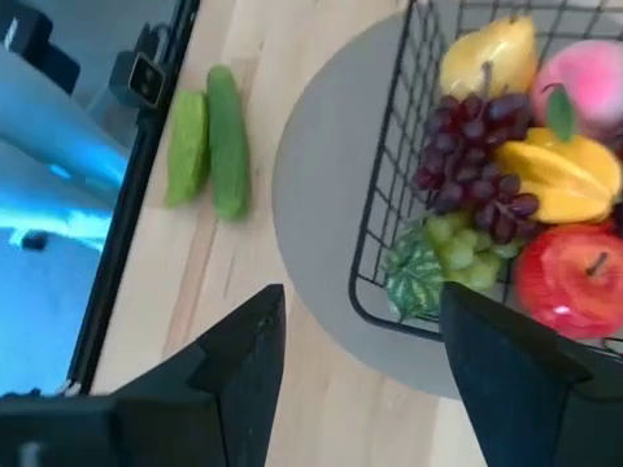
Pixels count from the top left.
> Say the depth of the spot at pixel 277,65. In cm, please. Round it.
44
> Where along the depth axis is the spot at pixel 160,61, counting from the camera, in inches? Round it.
18
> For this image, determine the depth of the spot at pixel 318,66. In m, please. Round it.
0.43
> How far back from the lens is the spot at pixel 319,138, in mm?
409
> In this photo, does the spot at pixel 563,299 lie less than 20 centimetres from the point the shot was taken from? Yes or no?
No.
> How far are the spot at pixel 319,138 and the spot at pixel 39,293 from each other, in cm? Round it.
130
